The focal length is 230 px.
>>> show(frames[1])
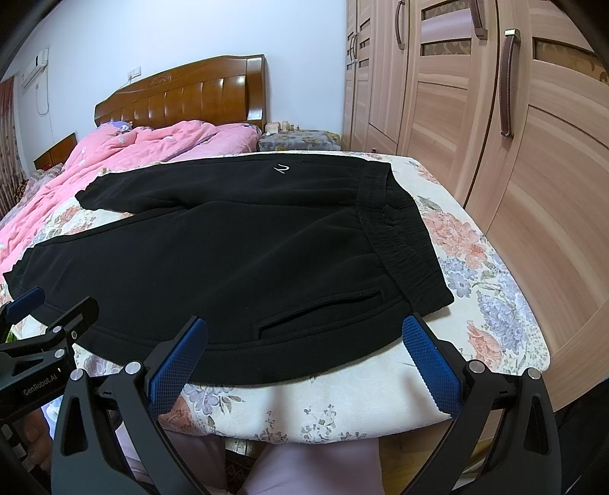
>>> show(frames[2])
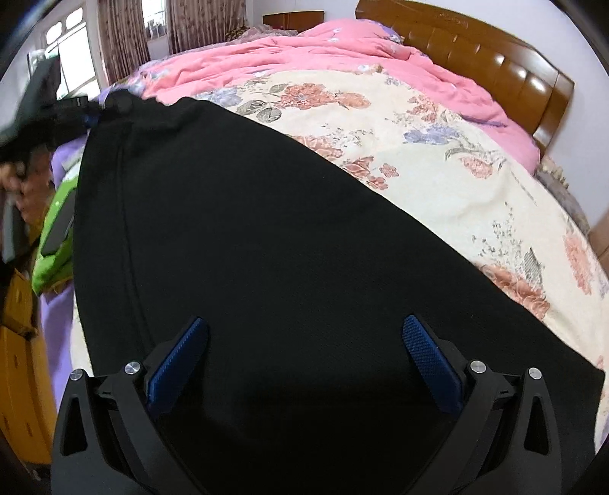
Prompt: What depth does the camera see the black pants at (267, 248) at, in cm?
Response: About 12.2 centimetres

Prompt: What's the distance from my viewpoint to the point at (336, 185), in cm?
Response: About 14.0 centimetres

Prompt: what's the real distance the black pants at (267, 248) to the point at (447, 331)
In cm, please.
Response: About 10.3 centimetres

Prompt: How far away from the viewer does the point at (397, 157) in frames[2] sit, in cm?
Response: About 20.2 centimetres

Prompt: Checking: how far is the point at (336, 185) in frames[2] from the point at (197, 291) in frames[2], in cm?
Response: About 10.1 centimetres

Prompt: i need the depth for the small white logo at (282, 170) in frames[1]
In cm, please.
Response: About 43.4 centimetres

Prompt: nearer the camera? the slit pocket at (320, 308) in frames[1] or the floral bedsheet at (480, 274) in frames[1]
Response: The slit pocket

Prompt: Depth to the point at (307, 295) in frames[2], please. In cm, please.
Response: About 10.9 centimetres

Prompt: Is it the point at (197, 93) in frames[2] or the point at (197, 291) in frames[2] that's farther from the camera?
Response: The point at (197, 93) in frames[2]

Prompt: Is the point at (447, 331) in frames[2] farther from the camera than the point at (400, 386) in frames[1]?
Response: No

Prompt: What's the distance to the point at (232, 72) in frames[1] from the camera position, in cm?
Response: About 131.2 centimetres

